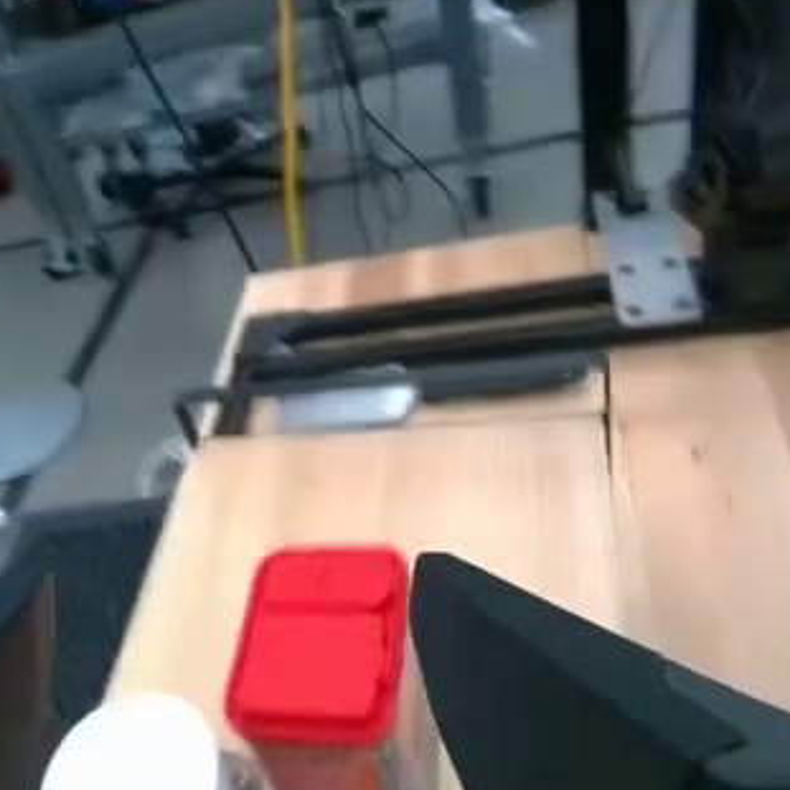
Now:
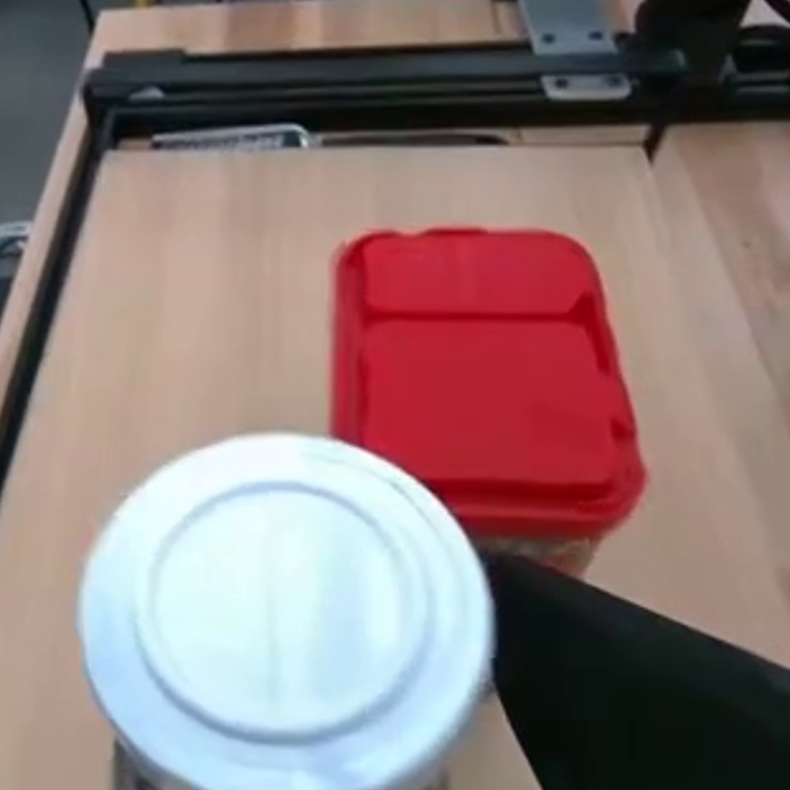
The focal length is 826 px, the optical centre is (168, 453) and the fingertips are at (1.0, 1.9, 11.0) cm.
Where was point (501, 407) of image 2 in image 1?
[318, 668]
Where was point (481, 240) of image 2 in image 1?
[340, 557]
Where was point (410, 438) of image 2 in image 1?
[264, 685]
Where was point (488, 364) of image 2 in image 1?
[319, 640]
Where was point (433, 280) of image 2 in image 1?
[302, 583]
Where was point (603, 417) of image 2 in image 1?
[372, 677]
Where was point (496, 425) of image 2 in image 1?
[312, 679]
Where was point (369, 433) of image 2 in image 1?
[244, 680]
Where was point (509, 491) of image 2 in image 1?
[312, 721]
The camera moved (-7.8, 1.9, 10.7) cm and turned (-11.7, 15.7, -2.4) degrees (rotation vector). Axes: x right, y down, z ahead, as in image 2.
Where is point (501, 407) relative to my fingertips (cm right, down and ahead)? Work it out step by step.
In image 1: (318, 668)
Lens distortion: small
With the camera's turn undone = (318, 668) rotated by (11.7, -15.7, 2.4) degrees = (83, 494)
Shift in x = 83 - 501 = -418 px
Pixels from centre = 83 - 168 = -85 px
Depth = (focal length × move right - pixels from centre × move ahead) / shift = (826 × (-7.8) - (-85) × 10.7) / (-418) = (-6442.8 - (-909.5)) / (-418) = -5533.3 / (-418) = 13.2 cm
Right of the camera = (x - centre x) × depth / focal length = (501 - 168) × 13.2 / 826 = 5.3 cm
Down from the camera = (y - centre y) × depth / focal length = (407 - 453) × 13.2 / 826 = -0.7 cm
Offset = (right, down, depth) - fingertips = (5.3, -0.7, 13.2) - (1.0, 1.9, 11.0) = (4.3, -2.6, 2.2) cm
If I closed now, would that point be between the fingertips? no
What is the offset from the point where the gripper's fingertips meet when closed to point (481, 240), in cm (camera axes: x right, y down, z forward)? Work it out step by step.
In image 1: (340, 557)
Lens distortion: small
With the camera's turn undone = (340, 557) rotated by (11.7, -15.7, 2.4) degrees = (109, 389)
Shift in x = 109 - 481 = -372 px
Pixels from centre = 109 - 168 = -59 px
Depth = (focal length × move right - pixels from centre × move ahead) / shift = (826 × (-7.8) - (-59) × 10.7) / (-372) = (-6442.8 - (-631.3)) / (-372) = -5811.5 / (-372) = 15.6 cm
Right of the camera = (x - centre x) × depth / focal length = (481 - 168) × 15.6 / 826 = 5.9 cm
Down from the camera = (y - centre y) × depth / focal length = (240 - 453) × 15.6 / 826 = -4.0 cm
Offset = (right, down, depth) - fingertips = (5.9, -4.0, 15.6) - (1.0, 1.9, 11.0) = (4.9, -5.9, 4.6) cm
If I closed now, would that point be between the fingertips? no
